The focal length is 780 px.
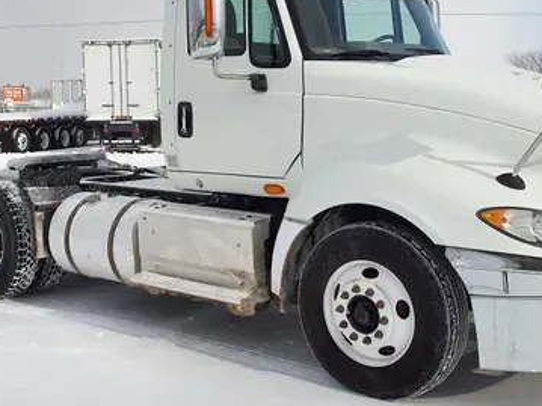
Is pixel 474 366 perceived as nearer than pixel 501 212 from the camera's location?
No

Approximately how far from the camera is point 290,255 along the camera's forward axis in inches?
200

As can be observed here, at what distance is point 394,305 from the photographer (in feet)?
14.9

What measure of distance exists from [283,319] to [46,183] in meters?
2.56

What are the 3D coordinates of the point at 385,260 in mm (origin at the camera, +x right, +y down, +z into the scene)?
(652, 326, 4492)

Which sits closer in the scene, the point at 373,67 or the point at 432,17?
the point at 373,67

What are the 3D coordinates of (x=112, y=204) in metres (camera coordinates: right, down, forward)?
(-1.31, 0.01, 6.41)

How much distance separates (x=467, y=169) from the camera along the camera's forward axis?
4399 mm

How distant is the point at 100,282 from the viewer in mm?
7934

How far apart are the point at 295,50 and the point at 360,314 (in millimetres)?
1767

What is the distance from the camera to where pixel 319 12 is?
521 cm

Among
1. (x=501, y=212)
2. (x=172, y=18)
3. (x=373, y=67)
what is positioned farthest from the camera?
(x=172, y=18)

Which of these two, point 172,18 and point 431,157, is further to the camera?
point 172,18

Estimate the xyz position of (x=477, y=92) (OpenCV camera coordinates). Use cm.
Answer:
(120, -64, 455)

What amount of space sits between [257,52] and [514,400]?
274 cm

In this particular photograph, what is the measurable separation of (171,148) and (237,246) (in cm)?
107

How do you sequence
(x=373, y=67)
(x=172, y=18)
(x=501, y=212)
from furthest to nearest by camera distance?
(x=172, y=18) → (x=373, y=67) → (x=501, y=212)

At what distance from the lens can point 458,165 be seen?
444cm

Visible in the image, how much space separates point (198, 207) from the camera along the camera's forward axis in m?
5.86

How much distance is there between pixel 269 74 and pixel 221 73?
413 millimetres

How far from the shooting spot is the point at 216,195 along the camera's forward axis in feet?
19.9

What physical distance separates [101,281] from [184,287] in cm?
258

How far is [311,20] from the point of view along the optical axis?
5174mm
